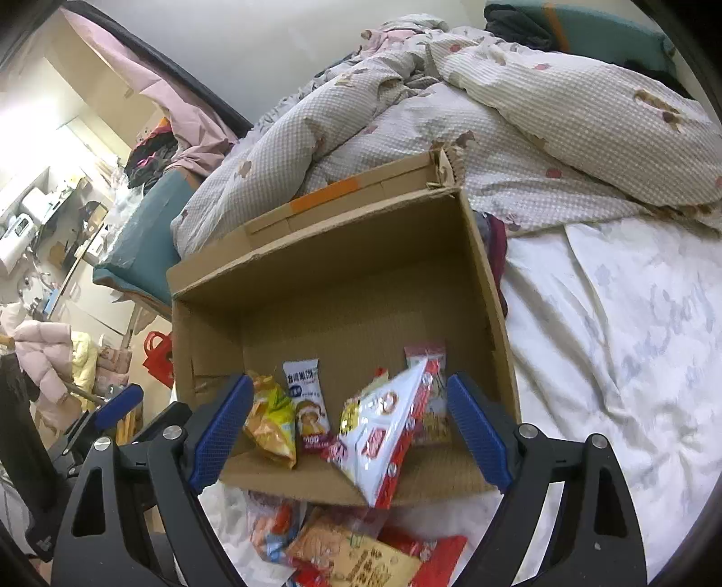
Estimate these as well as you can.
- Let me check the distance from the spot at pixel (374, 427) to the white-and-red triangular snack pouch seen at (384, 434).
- About 1.1 cm
